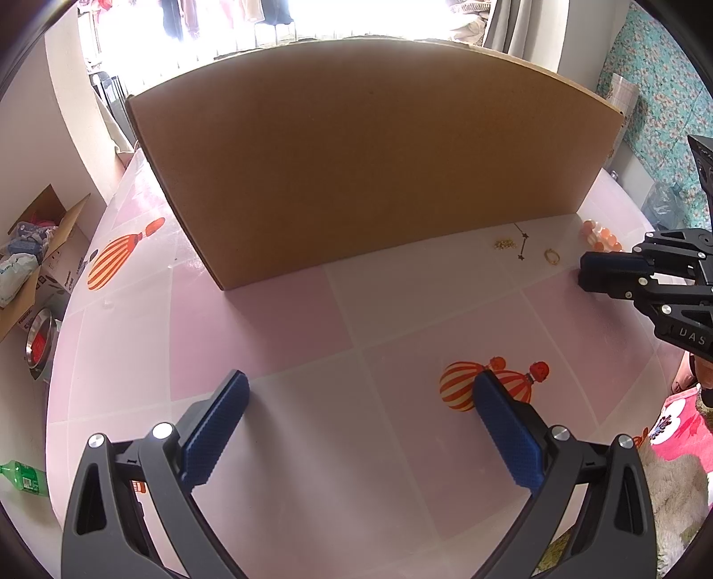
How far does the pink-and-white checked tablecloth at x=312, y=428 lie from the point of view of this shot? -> Somewhere near 9.6 centimetres.
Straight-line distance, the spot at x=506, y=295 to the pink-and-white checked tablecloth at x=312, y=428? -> Approximately 11.3 centimetres.
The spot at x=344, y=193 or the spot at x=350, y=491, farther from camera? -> I'd go with the spot at x=344, y=193.
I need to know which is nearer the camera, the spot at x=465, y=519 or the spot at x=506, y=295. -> It looks like the spot at x=465, y=519 is nearer.
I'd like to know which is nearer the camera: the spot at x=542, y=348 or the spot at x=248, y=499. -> The spot at x=248, y=499, by the look of it.
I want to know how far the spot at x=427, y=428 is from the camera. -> I'd say 9.5 centimetres.
